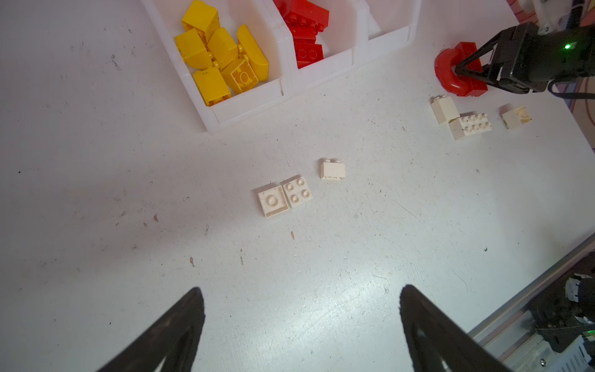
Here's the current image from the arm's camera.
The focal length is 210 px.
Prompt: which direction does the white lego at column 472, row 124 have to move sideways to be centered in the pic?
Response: left

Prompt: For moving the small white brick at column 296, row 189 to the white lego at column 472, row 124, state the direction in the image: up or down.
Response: up

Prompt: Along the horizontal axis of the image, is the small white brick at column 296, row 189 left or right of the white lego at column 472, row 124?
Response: left

